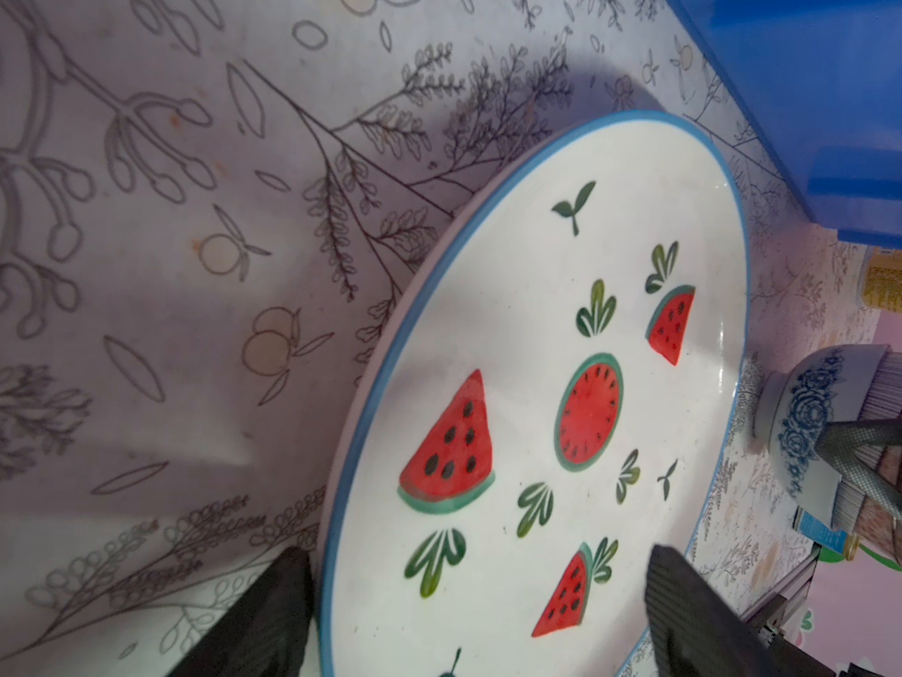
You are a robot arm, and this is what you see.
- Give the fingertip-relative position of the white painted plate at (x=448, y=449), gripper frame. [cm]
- Left 0.8 centimetres, up 0.1 centimetres, forward 3.2 centimetres
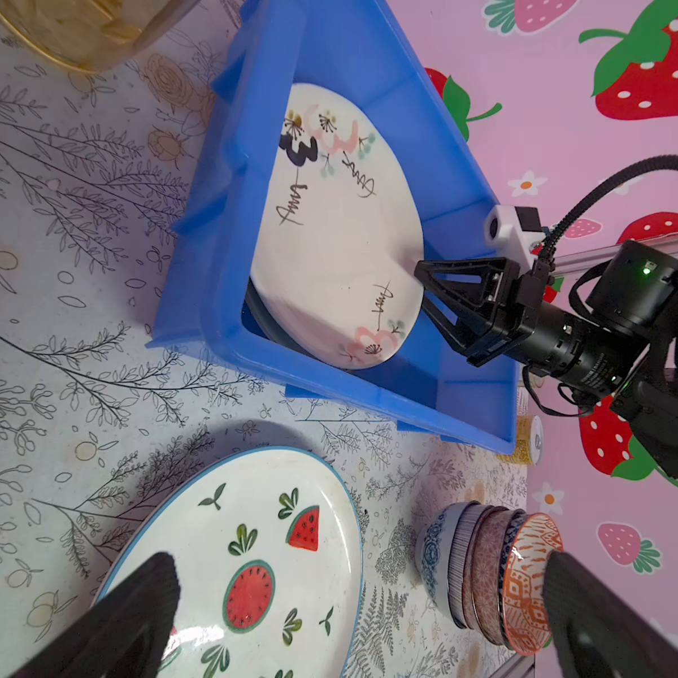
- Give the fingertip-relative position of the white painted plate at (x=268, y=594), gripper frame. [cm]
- Left 6.5 centimetres, down 17.0 centimetres, forward 10.7 centimetres
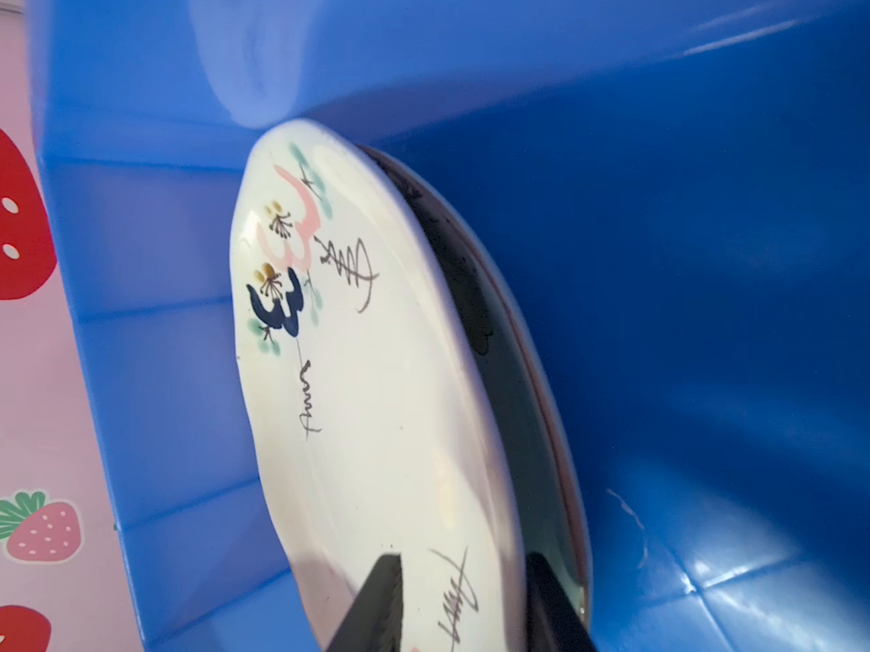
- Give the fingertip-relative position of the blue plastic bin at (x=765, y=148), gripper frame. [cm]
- Right 5.4 centimetres, up 7.8 centimetres, forward 2.0 centimetres
